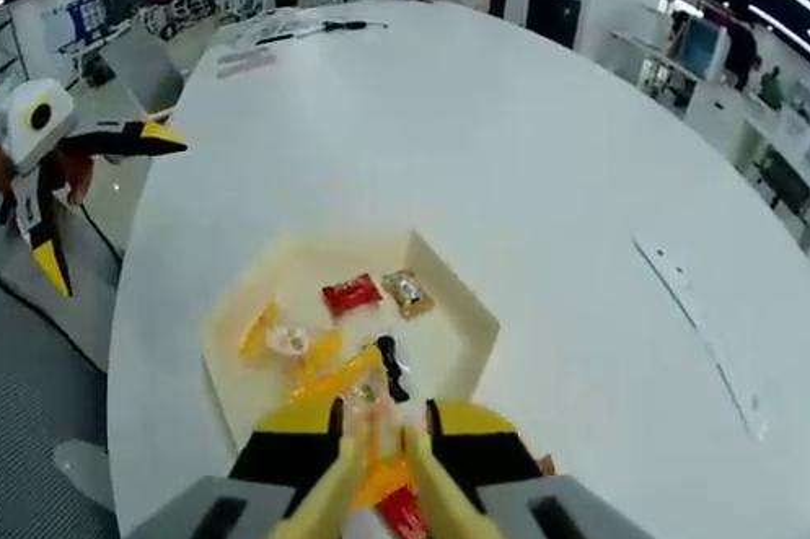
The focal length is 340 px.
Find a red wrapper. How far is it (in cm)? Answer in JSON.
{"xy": [352, 293], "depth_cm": 26.7}
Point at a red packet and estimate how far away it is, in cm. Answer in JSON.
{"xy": [400, 508], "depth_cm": 16.6}
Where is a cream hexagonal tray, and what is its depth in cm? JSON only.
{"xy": [447, 342], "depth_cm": 25.2}
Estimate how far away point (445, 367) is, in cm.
23.9
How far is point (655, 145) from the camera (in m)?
0.496
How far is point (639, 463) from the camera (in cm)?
17.6
